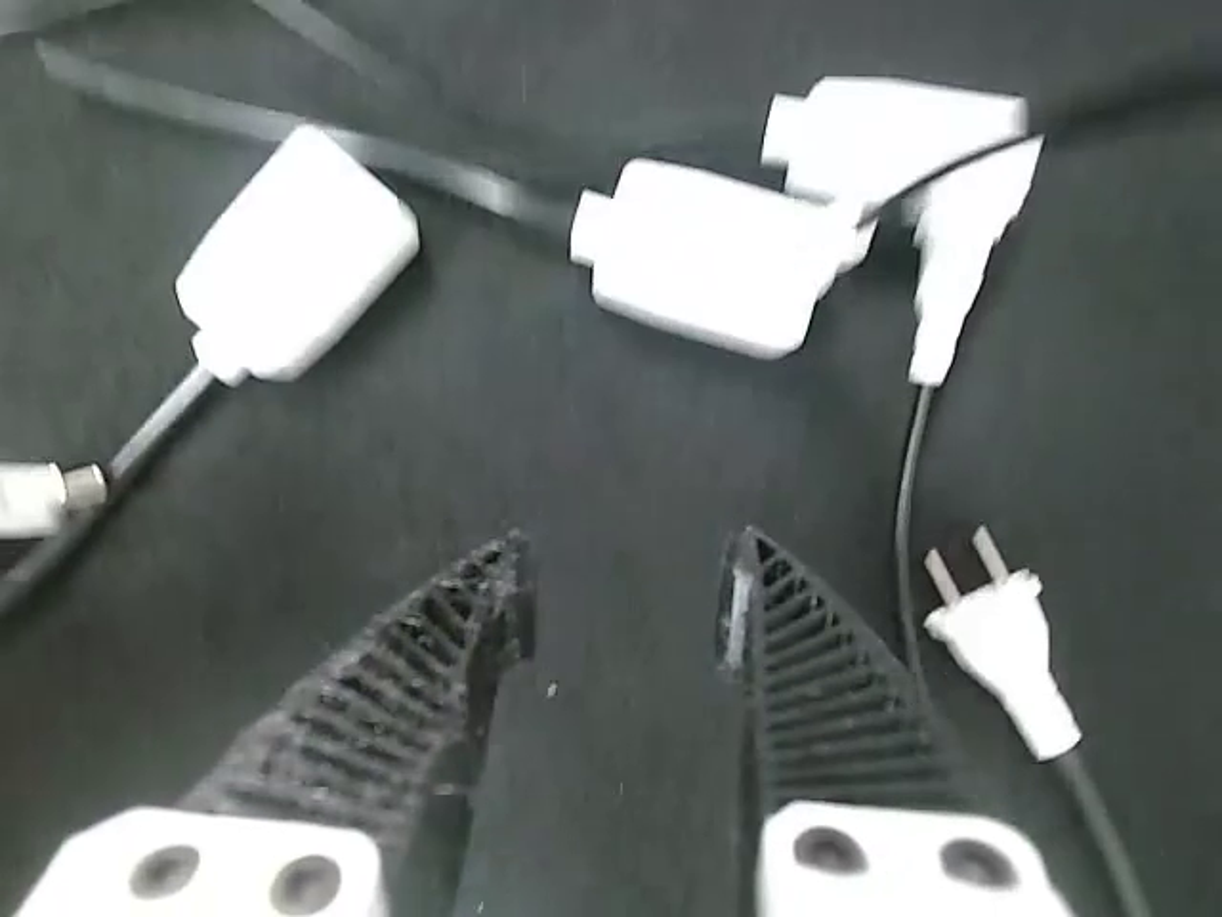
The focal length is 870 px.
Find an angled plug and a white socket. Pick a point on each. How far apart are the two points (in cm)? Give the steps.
Angled plug: at (888, 134), depth ≈ 18.5 cm
White socket: at (296, 249), depth ≈ 19.0 cm
Gap across the image ≈ 12.9 cm
Depth gap = 19.0 - 18.5 = 0.5 cm
Straight-line distance = sqrt(gap across the image^2 + depth gap^2) = sqrt(12.9^2 + 0.5^2) = 12.9 cm
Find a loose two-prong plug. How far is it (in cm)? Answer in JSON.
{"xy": [1001, 640], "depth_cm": 19.9}
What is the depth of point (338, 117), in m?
0.210
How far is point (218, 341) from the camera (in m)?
0.195
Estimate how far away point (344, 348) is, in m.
0.209
